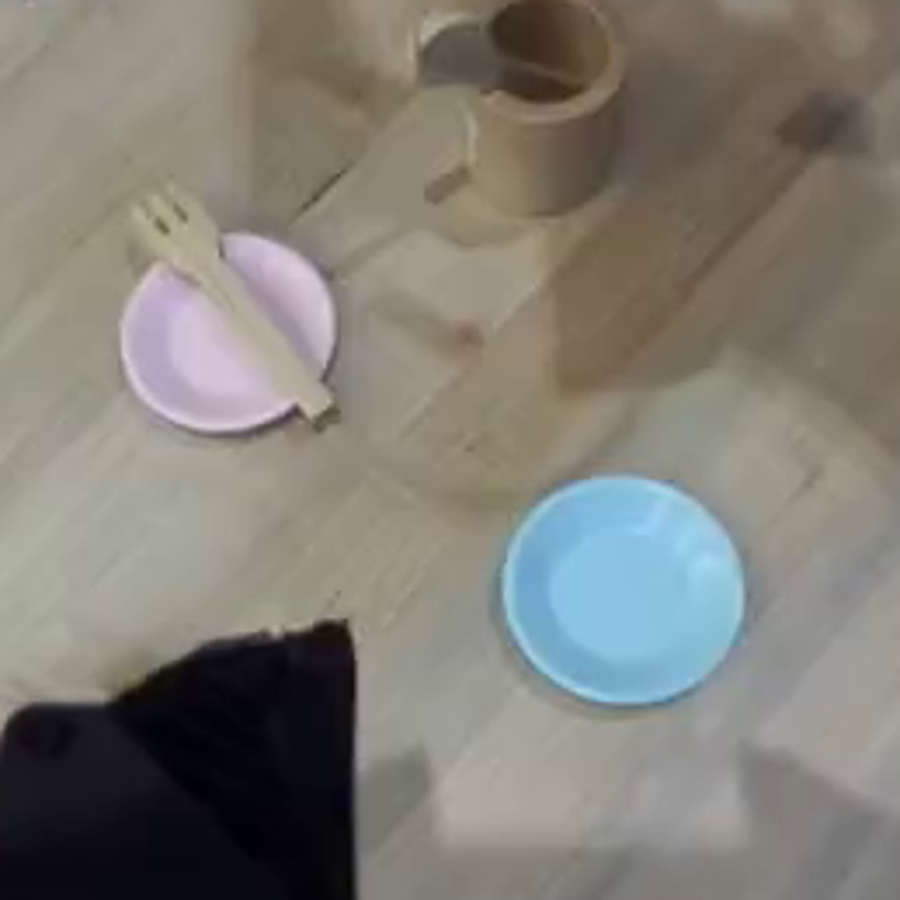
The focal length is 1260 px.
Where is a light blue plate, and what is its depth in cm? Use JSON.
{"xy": [620, 578], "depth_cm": 42.9}
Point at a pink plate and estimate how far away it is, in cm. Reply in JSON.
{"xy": [196, 377], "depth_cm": 46.6}
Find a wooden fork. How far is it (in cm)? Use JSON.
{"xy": [172, 220], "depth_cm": 46.9}
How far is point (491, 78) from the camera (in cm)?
43.3
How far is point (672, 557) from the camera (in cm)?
43.0
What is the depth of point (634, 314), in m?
0.462
